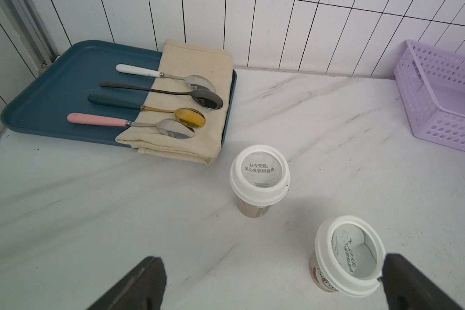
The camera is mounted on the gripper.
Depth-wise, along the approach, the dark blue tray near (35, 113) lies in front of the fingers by 254 millimeters.
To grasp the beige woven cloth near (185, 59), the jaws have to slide left.
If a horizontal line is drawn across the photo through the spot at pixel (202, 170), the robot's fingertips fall below it.
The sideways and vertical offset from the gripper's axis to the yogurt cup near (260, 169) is 5 millimeters to the left and 76 millimeters down.
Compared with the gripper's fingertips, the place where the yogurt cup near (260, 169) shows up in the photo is higher.
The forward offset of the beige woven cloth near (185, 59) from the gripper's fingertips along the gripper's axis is 398 millimeters.
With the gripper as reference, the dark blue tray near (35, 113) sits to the left.
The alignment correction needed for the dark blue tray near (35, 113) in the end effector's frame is 338 millimeters to the left and 43 millimeters down.
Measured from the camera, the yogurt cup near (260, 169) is 280 millimeters away.
